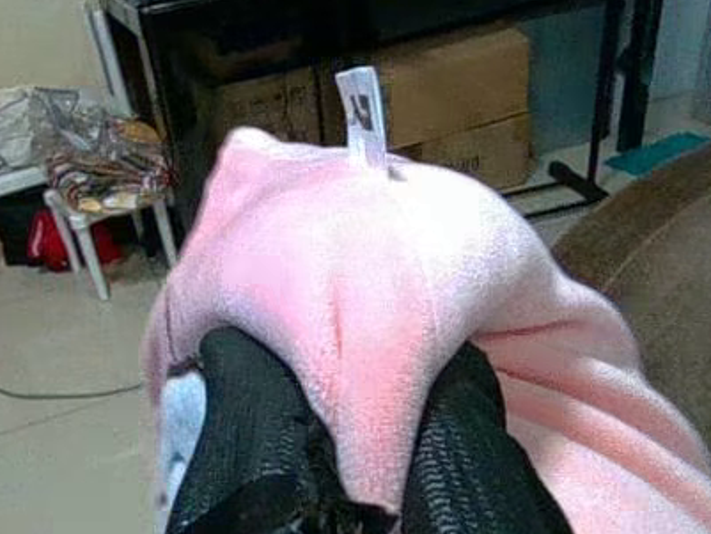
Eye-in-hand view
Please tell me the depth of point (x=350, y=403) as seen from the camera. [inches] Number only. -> 2.6
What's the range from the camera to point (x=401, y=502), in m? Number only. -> 0.065
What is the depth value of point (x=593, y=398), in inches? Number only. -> 4.9
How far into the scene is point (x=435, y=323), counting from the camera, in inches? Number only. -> 2.9
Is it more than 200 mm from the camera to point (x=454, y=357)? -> no
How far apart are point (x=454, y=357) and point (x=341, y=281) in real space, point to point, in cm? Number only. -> 1.7
